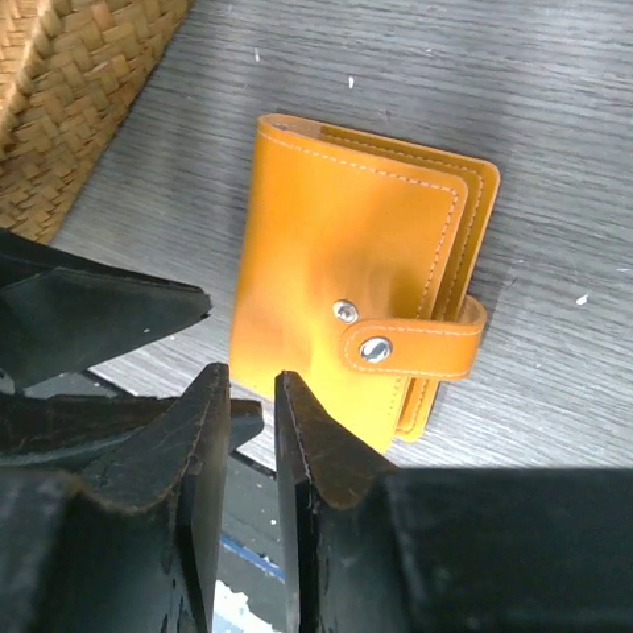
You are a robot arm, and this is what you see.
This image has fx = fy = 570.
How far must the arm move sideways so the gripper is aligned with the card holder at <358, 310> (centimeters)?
I'd say 3.4 centimeters right.
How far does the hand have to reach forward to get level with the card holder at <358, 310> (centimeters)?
It's 3.6 centimeters.
